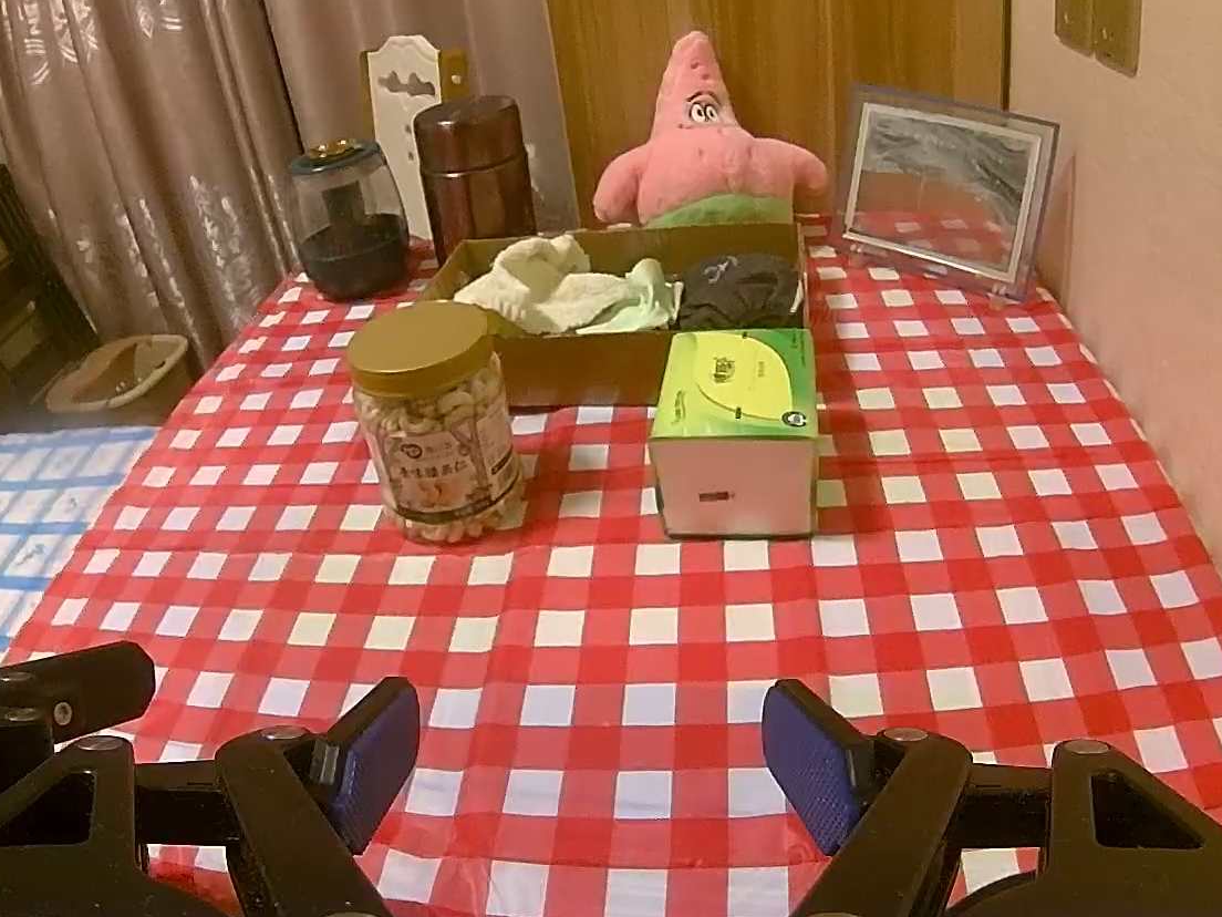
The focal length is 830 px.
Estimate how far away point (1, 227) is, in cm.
189.3
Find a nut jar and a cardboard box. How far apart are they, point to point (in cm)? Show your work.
Nut jar: pixel (430, 398), depth ≈ 49.1 cm
Cardboard box: pixel (732, 438), depth ≈ 46.3 cm
Gap in the image plane ≈ 17.9 cm
Depth gap = 49.1 - 46.3 = 2.8 cm
Total distance = √(gap in the image plane² + depth gap²) = √(17.9² + 2.8²) = 18.1 cm
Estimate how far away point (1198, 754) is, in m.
0.33
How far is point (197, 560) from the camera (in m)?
0.56
